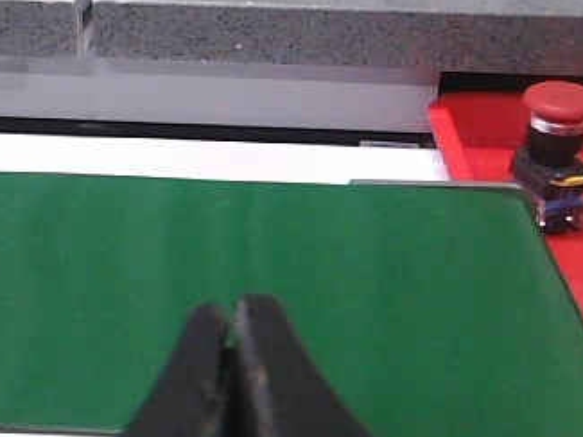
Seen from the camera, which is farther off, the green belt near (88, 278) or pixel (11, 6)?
pixel (11, 6)
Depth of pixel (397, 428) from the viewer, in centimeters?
26.9
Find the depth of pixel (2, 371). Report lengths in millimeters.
278
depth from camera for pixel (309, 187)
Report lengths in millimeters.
384
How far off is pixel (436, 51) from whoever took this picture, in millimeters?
529
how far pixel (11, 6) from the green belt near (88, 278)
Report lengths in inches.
10.2
